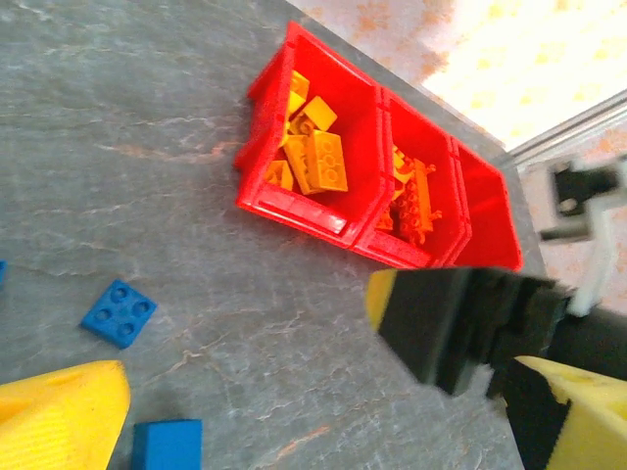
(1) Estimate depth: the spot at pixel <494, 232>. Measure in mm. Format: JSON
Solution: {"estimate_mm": 511}
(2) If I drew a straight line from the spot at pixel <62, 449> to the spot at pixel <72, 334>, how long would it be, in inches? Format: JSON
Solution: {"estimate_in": 7.3}
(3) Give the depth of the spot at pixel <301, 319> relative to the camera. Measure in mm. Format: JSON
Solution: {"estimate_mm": 342}
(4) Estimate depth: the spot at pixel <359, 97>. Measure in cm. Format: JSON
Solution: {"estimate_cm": 41.4}
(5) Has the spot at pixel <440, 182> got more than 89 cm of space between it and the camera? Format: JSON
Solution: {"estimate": false}
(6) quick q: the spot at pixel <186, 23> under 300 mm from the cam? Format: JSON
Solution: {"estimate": false}
